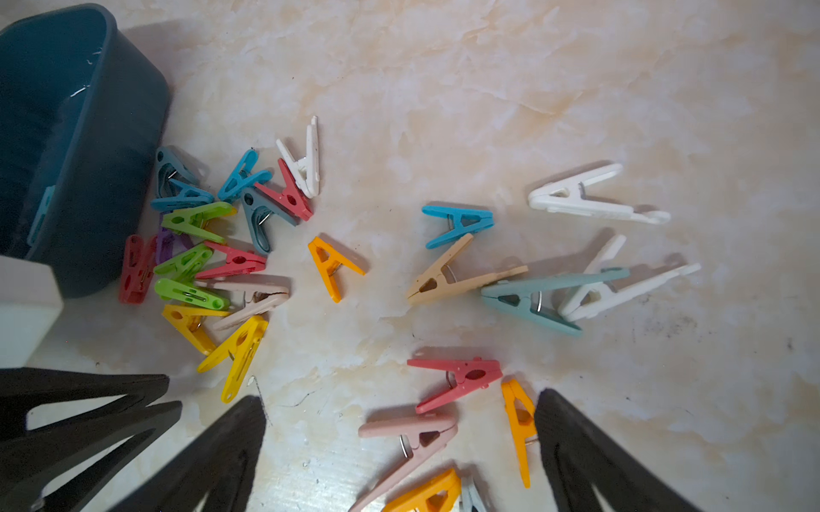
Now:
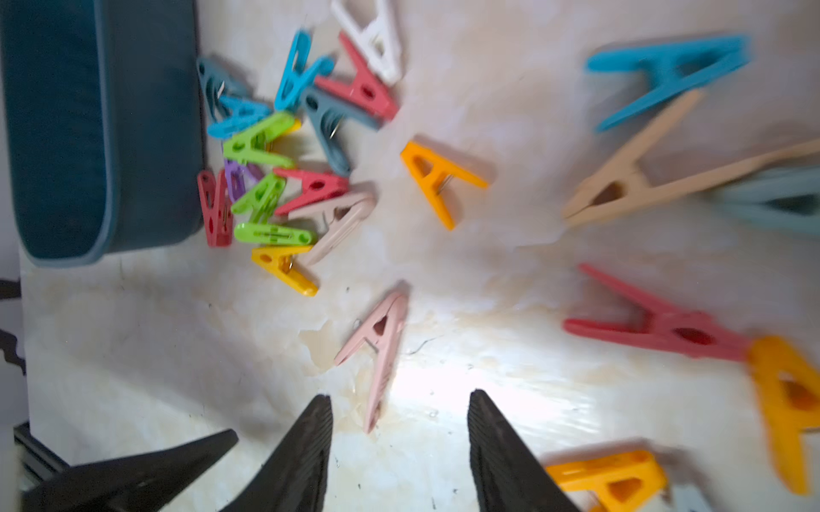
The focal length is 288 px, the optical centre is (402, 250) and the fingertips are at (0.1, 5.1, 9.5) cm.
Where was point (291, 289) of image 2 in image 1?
[194, 347]
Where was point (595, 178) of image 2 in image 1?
[422, 275]
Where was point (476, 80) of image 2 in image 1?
[364, 206]
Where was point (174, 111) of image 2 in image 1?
[123, 183]
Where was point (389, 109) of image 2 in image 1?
[305, 213]
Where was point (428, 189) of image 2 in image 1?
[324, 271]
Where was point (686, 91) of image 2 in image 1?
[465, 234]
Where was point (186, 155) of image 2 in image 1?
[122, 219]
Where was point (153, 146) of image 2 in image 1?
[95, 209]
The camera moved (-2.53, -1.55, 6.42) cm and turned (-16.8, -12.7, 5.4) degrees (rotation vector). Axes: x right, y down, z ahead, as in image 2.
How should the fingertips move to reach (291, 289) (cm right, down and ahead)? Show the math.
Match in image 1: (194, 347)
Lens distortion: small, but non-square pixels can throw off triangulation
Depth ≈ 20.6 cm
Right of the camera ≈ -7.9 cm
Down from the camera ≈ 2.6 cm
Offset = (right, down, depth) - fingertips = (-7.9, 2.6, 20.6) - (0.1, 5.1, 9.5) = (-8.0, -2.5, 11.1) cm
Between the fingers? no
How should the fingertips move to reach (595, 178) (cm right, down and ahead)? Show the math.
Match in image 1: (422, 275)
Lens distortion: small
Without the rotation = (422, 275) rotated by (16.8, 12.7, -5.4) degrees = (488, 183)
Disparity in x = 488 - 595 = -107 px
Pixels from centre = 488 - 402 = 86 px
Depth = (focal length × move right - pixels from centre × move ahead) / disparity = (288 × (-2.53) - 86 × 6.42) / (-107) = (-728.64 - 552.12) / (-107) = -1280.76 / (-107) = 12.0 cm
Right of the camera ≈ 8.1 cm
Down from the camera ≈ -2.8 cm
Offset = (right, down, depth) - fingertips = (8.1, -2.8, 12.0) - (0.1, 5.1, 9.5) = (8.0, -7.9, 2.5) cm
Between the fingers? no
